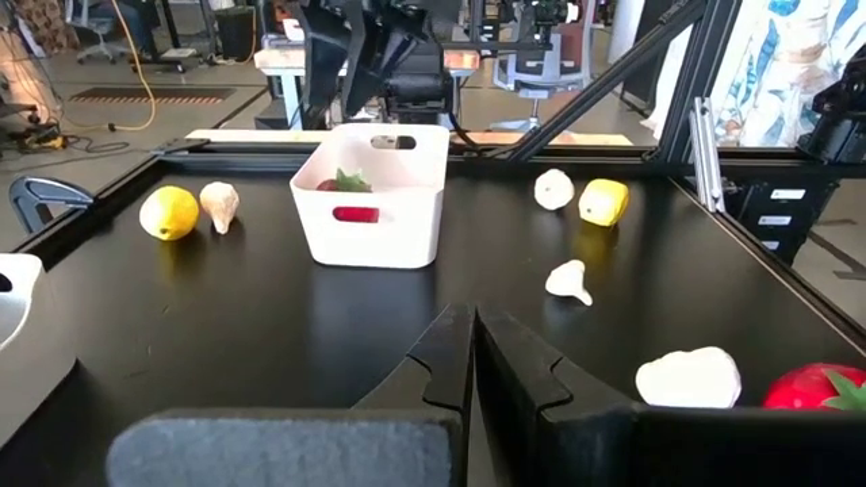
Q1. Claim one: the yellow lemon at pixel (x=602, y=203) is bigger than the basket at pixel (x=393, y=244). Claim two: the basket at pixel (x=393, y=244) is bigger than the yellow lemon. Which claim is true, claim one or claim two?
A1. Claim two

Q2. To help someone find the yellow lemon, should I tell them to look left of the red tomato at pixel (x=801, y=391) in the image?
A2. Yes

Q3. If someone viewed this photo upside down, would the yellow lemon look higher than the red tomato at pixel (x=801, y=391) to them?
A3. No

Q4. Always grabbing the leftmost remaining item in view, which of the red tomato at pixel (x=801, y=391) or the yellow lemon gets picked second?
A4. The red tomato

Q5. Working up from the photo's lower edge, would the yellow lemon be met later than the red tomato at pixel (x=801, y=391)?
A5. Yes

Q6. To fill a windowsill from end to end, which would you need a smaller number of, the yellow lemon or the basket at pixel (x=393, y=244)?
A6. The basket

